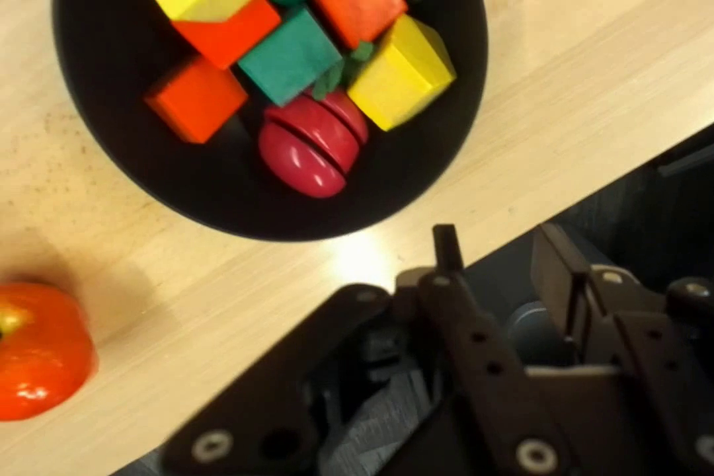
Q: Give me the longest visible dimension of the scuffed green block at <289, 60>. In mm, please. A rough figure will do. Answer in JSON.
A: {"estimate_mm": 39}
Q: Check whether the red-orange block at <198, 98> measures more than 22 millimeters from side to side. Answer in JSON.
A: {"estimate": true}
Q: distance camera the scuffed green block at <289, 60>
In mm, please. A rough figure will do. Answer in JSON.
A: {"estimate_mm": 220}
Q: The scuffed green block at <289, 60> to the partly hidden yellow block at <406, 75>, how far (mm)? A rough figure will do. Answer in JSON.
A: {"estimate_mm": 54}
